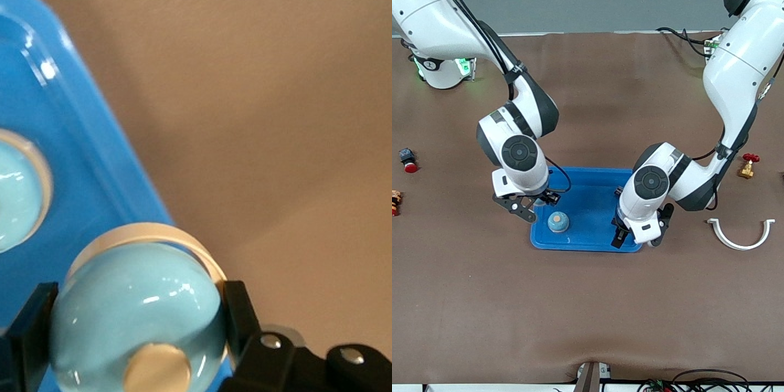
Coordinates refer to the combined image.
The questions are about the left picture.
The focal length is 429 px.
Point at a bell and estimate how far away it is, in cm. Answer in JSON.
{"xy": [139, 320], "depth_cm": 12.2}
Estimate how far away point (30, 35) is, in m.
0.19
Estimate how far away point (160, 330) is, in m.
0.12
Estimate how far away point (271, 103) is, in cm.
24.1
